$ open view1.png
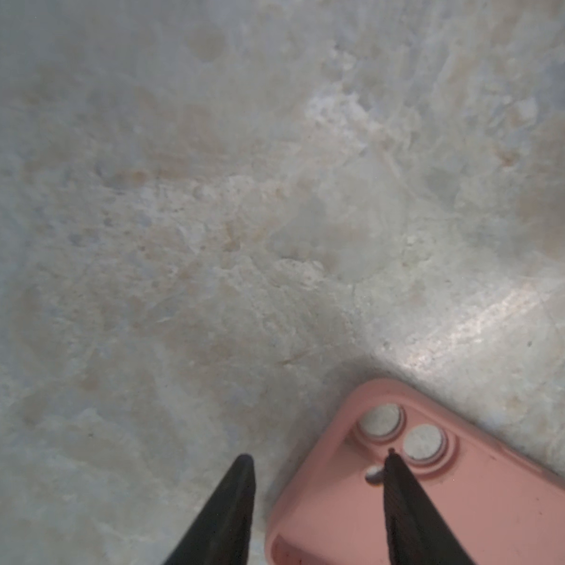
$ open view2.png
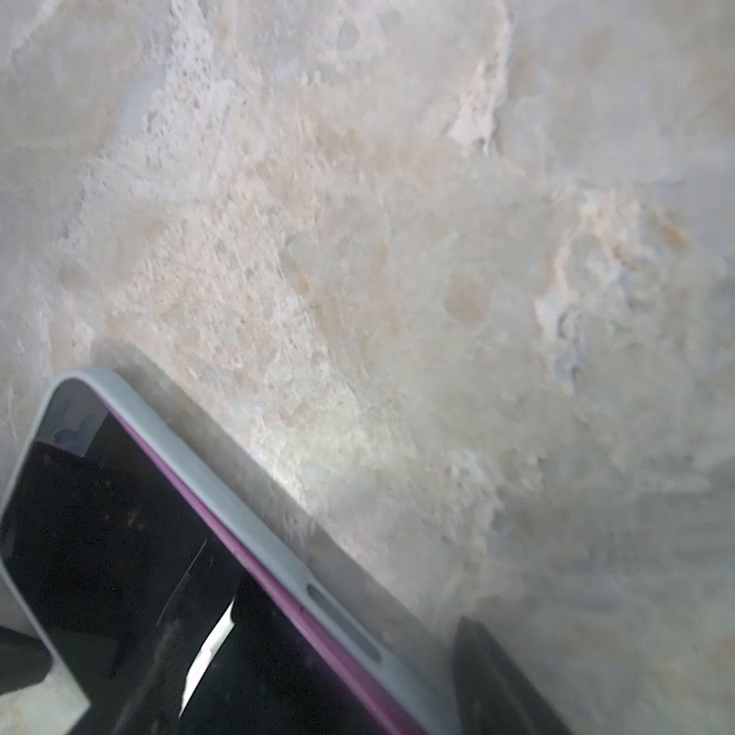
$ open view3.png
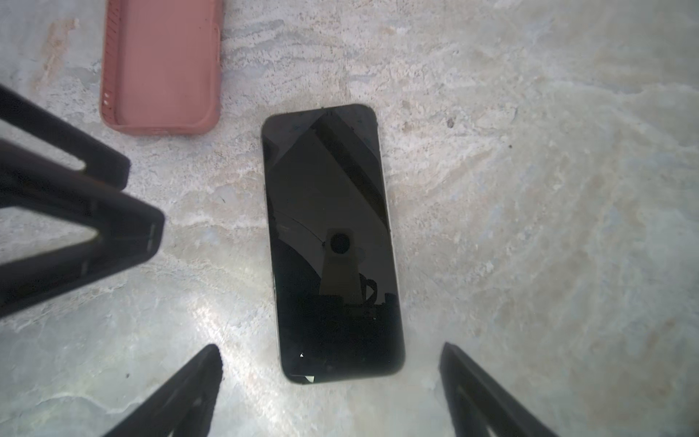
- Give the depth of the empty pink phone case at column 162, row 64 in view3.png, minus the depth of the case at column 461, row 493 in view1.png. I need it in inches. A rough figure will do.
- 2 inches
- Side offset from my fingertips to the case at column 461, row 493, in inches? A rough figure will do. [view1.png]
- Right 2 inches
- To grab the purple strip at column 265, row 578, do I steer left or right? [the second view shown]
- Left
